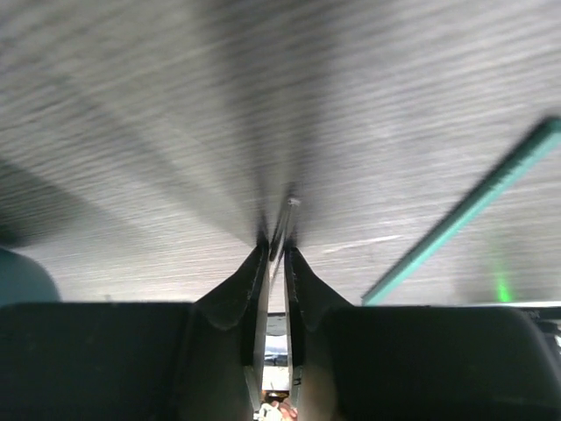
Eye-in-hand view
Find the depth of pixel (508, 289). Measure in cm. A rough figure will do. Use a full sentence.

The z-distance from the camera to pixel (508, 289) is 21 centimetres.

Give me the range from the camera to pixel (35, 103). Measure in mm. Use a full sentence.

Pixel (35, 103) lies at roughly 71 millimetres from the camera.

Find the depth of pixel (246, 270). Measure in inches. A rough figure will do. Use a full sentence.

The camera is separated from pixel (246, 270) by 4 inches.

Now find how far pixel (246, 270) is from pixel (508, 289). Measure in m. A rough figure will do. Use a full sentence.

The estimated distance from pixel (246, 270) to pixel (508, 289) is 0.18 metres.

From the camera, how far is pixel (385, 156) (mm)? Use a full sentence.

Measured from the camera, pixel (385, 156) is 85 millimetres away.

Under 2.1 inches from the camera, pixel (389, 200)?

no

